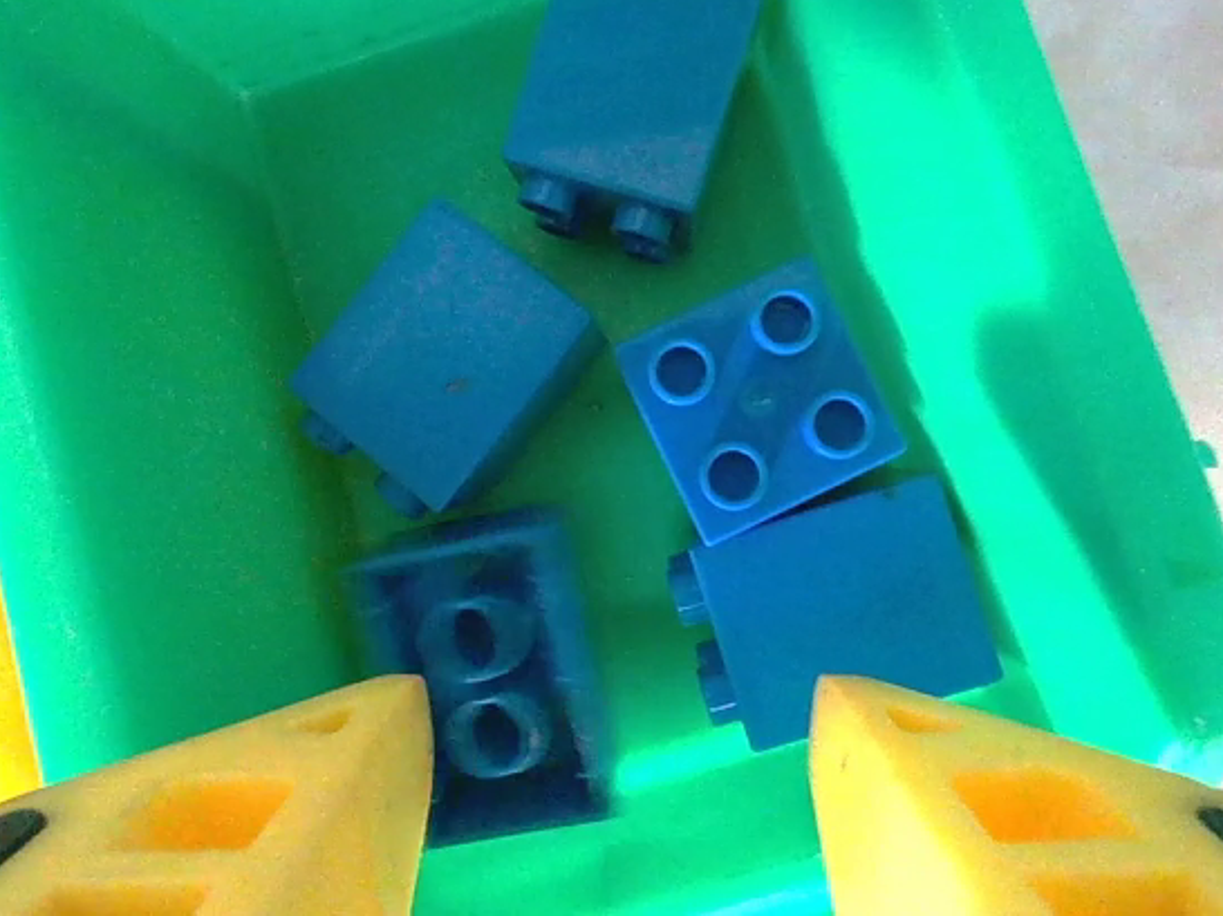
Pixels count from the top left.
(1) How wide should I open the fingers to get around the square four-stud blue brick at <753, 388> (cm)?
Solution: 3.0 cm
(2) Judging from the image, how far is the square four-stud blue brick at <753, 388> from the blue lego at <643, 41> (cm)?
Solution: 5.6 cm
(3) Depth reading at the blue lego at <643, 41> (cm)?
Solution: 13.5 cm
